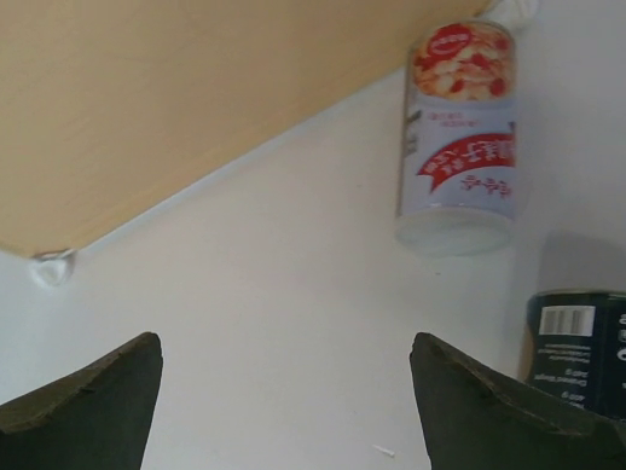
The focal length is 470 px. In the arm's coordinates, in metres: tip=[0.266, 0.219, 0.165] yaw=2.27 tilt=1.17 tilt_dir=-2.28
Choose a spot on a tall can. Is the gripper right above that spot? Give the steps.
Tall can: at (454, 208)
Spot straight below the gripper: (373, 375)
Gap right in the picture ≈ 0.055 m
Gap up in the picture ≈ 0.079 m
Picture right, in the arm's axes = (cos(yaw), sin(yaw)) = (cos(2.27), sin(2.27)) = (-0.644, 0.765)
Picture up, in the arm's axes = (-sin(yaw), cos(yaw)) = (-0.765, -0.644)
Move = gap right × picture right + gap up × picture up = 0.055 × (-0.644, 0.765) + 0.079 × (-0.765, -0.644) = (-0.096, -0.009) m
New position = tip + move = (0.266, 0.219) + (-0.096, -0.009) = (0.170, 0.210) m
Length of the move = √((-0.096)² + (-0.009)²) = 0.096 m
Lined up (within 0.02 m)? 0.096 ≥ 0.02, so no
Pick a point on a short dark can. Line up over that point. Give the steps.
Short dark can: at (597, 350)
Spot straight below the gripper: (373, 375)
Gap right in the picture ≈ 0.107 m
Gap up in the picture ≈ 0.003 m
Picture right, in the arm's axes = (cos(yaw), sin(yaw)) = (cos(2.27), sin(2.27)) = (-0.644, 0.765)
Picture up, in the arm's axes = (-sin(yaw), cos(yaw)) = (-0.765, -0.644)
Move = gap right × picture right + gap up × picture up = 0.107 × (-0.644, 0.765) + 0.003 × (-0.765, -0.644) = (-0.071, 0.080) m
New position = tip + move = (0.266, 0.219) + (-0.071, 0.080) = (0.195, 0.299) m
Length of the move = √((-0.071)² + 0.080²) = 0.107 m
Lined up to begin with (within 0.02 m)? 0.107 ≥ 0.02, so no
